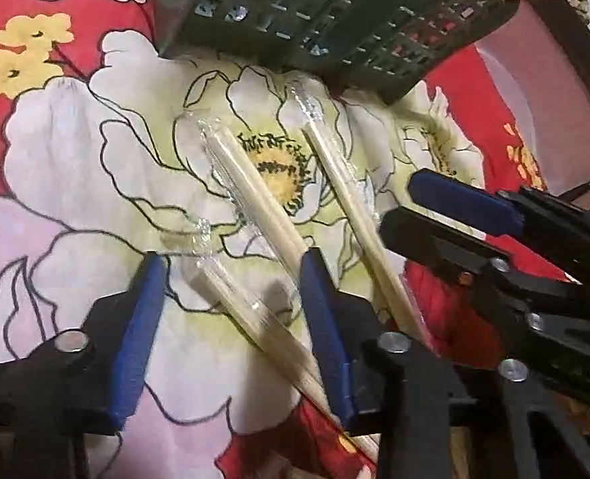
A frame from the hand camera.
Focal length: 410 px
Between the surface at [495, 272] and the surface at [391, 132], which is at greater depth?
A. the surface at [391, 132]
B. the surface at [495, 272]
A
Between the surface at [267, 448] and the surface at [292, 102], which is at greater depth?
A. the surface at [267, 448]
B. the surface at [292, 102]
B
Between the surface at [19, 298] and the surface at [312, 202], which is at greater depth?
A. the surface at [312, 202]
B. the surface at [19, 298]
A
At what distance from the camera does the surface at [130, 399] appear?
A. 75 mm
B. 736 mm
C. 344 mm
D. 161 mm
A
Next, the distance between the surface at [19, 298] and the surface at [130, 399].
A. 38 mm
B. 22 mm
C. 13 mm
A
The surface at [495, 272] and the surface at [292, 102]: distance?
A. 323 mm
B. 546 mm
C. 192 mm
D. 114 mm
D
